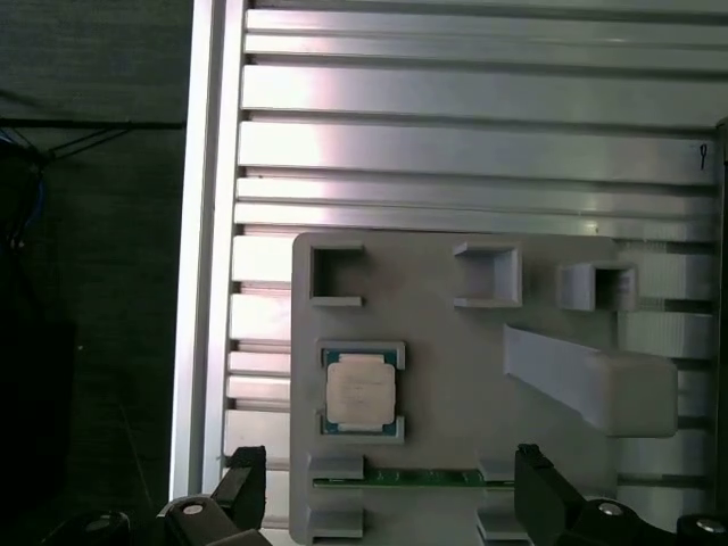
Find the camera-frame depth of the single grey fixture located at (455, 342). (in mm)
approximately 300 mm
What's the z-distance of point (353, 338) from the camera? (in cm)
approximately 30.0 cm
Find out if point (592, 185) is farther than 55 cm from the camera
no
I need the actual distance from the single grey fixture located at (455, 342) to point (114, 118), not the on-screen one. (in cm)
approximately 123.9 cm
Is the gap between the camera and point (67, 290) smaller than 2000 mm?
yes
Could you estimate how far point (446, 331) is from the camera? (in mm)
approximately 300 mm
